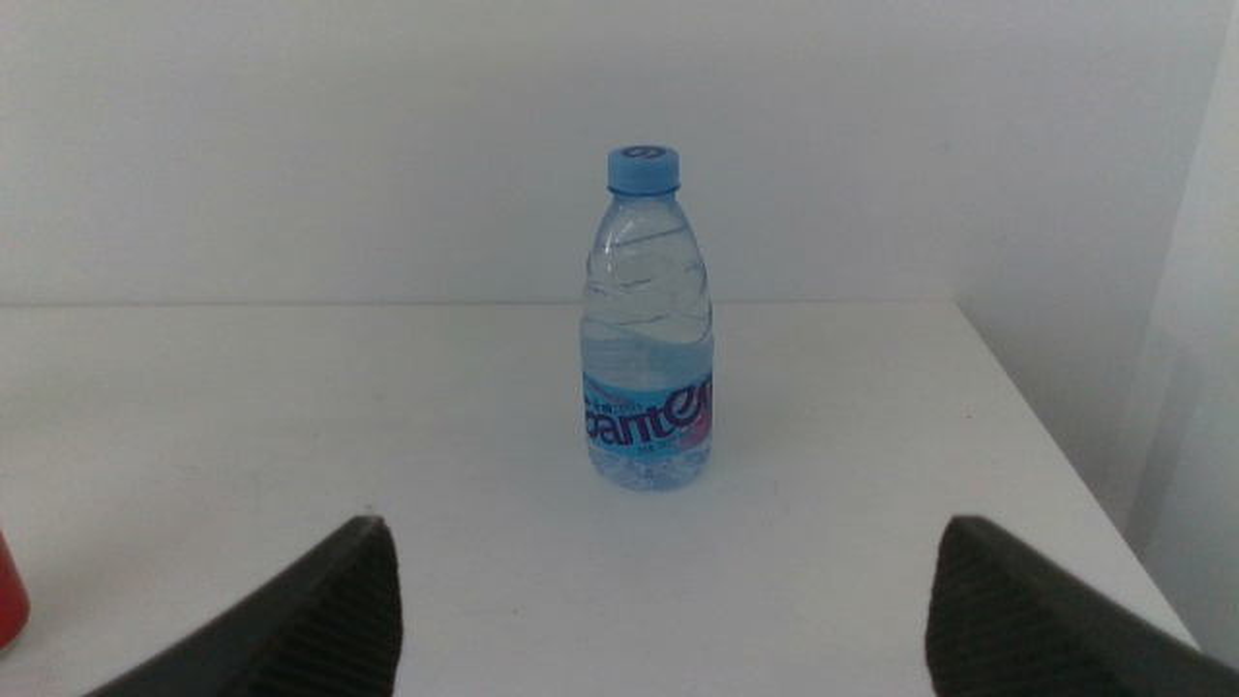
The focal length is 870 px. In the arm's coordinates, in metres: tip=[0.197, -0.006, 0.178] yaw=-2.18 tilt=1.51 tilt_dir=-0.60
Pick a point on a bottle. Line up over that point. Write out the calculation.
Bottle: pixel (647, 316)
Going straight down, the gripper lands: below the image
Error right in the image: about 0.003 m
Error up in the image: about 0.280 m
Image right, in the arm's axes = (cos(yaw), sin(yaw)) = (cos(-2.18), sin(-2.18)) = (-0.572, -0.820)
Image up, in the arm's axes = (-sin(yaw), cos(yaw)) = (0.820, -0.572)
Move = error right * image right + error up * image up = 0.003 * (-0.572, -0.820) + 0.280 * (0.820, -0.572) = (0.228, -0.163) m
Goal = tip + move = (0.197, -0.006) + (0.228, -0.163) = (0.425, -0.169) m
Distance to move = sqrt(0.228^2 + (-0.163)^2) = 0.280 m
Lined up to begin with (within 0.02 m)? 0.280 >= 0.02, so no
